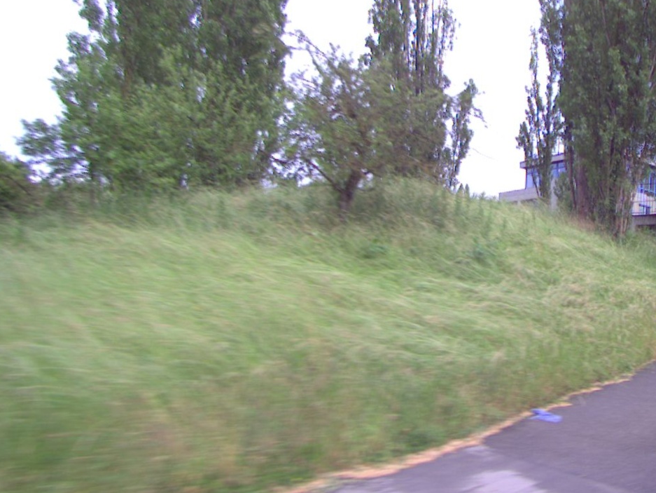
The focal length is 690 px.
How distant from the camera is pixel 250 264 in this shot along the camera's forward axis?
34.8 ft

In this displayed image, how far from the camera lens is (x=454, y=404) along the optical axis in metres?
6.38

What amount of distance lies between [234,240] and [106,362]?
241 inches

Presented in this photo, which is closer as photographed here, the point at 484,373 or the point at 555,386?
the point at 484,373

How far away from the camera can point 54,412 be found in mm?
4492

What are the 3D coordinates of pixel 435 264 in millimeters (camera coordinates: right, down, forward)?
(1882, 285, 12024)

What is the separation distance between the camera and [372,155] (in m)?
12.2

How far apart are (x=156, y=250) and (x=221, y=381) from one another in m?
5.54

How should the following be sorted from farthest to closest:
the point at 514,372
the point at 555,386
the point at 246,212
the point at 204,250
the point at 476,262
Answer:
the point at 246,212 > the point at 476,262 > the point at 204,250 > the point at 555,386 > the point at 514,372

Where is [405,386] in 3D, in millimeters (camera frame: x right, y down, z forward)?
(702, 1237, 6321)

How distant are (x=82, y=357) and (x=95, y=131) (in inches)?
495

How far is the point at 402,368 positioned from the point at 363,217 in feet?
25.4

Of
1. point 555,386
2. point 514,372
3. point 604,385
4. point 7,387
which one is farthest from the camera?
point 604,385

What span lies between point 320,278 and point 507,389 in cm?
375

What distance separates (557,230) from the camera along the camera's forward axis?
18.5 metres

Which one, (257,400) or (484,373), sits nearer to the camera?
(257,400)

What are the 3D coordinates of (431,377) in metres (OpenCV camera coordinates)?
(0.99, 1.21, 6.60)

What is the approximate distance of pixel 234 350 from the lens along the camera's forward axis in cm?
607

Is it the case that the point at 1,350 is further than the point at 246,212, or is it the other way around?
the point at 246,212

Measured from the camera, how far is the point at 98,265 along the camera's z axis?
9.76m

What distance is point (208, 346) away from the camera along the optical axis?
6.39 m

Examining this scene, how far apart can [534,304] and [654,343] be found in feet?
7.68

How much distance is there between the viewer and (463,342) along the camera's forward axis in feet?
26.7
